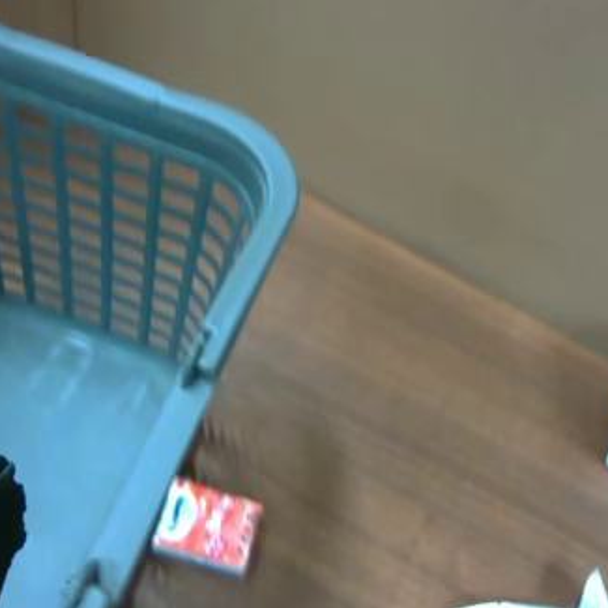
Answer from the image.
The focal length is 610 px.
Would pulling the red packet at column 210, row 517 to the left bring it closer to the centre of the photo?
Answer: No
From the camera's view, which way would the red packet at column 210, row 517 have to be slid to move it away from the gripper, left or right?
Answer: Left
